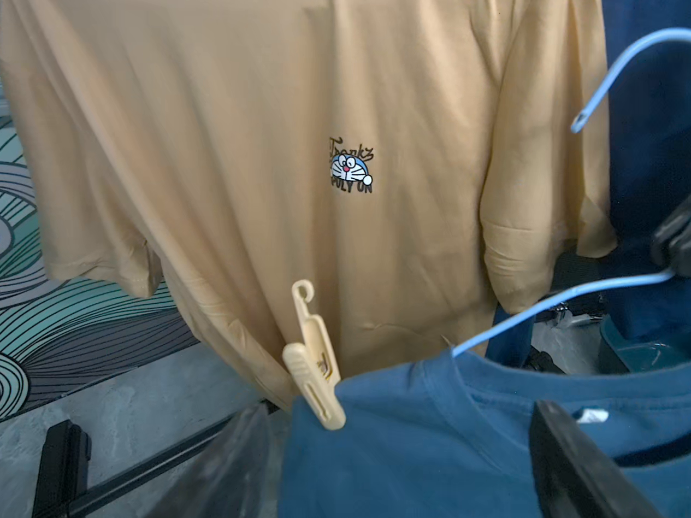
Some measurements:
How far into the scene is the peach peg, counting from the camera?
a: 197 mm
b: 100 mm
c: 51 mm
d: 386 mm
a
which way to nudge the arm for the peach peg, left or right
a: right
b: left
b
